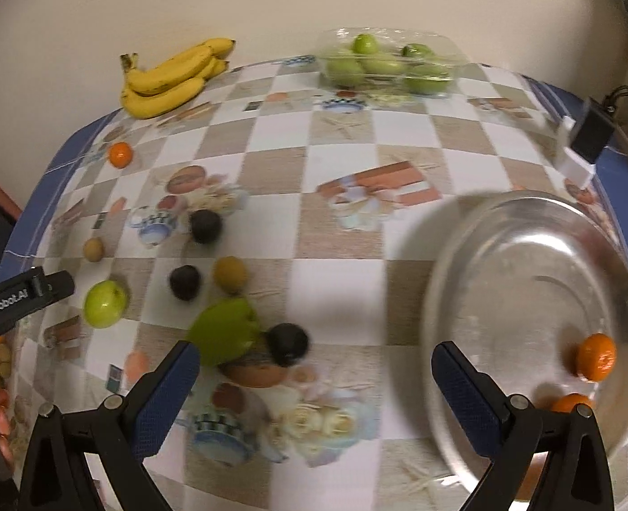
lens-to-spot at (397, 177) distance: 224 mm.
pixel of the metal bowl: (517, 270)
